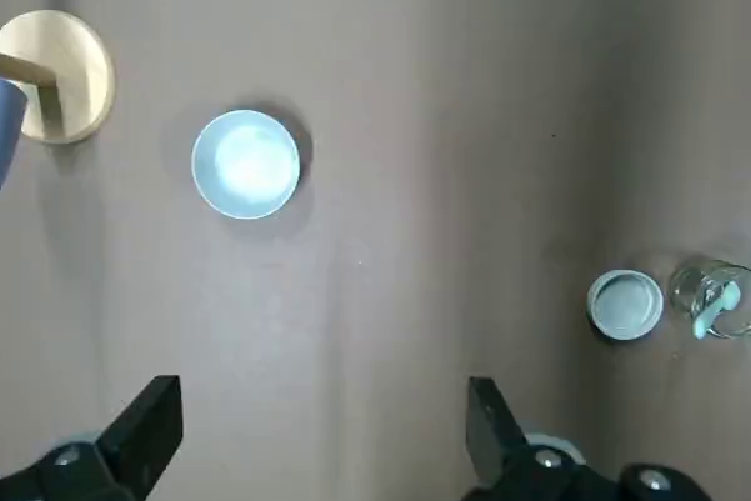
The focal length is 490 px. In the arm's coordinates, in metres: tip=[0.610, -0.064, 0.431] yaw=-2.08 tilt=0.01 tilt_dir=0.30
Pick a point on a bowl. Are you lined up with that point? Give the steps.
Bowl: pixel (244, 164)
Going straight down, the gripper lands at: (355, 226)
Gap right in the picture ≈ -0.130 m
Gap up in the picture ≈ 0.074 m
Picture right, in the arm's axes = (cos(yaw), sin(yaw)) = (cos(-2.08), sin(-2.08)) = (-0.487, -0.873)
Picture up, in the arm's axes = (-sin(yaw), cos(yaw)) = (0.873, -0.487)
Move = gap right × picture right + gap up × picture up = -0.130 × (-0.487, -0.873) + 0.074 × (0.873, -0.487) = (0.128, 0.077) m
Goal = tip + move = (0.610, -0.064) + (0.128, 0.077) = (0.738, 0.013) m
Distance to move = √(0.128² + 0.077²) = 0.149 m
Lined up (within 0.02 m)? 0.149 ≥ 0.02, so no
